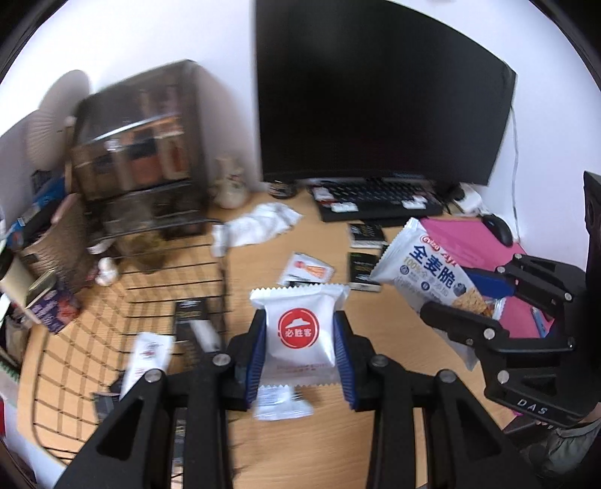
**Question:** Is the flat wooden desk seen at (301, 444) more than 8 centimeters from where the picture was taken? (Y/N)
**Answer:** Y

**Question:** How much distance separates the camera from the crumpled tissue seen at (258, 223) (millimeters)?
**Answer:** 383 millimeters

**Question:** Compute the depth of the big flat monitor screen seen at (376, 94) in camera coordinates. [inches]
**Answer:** 10.6 inches

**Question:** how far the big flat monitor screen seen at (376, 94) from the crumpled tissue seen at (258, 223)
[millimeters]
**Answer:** 286 millimeters

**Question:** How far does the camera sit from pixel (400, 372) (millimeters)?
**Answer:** 69 millimeters

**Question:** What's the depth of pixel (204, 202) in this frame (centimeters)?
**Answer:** 42.1 centimeters

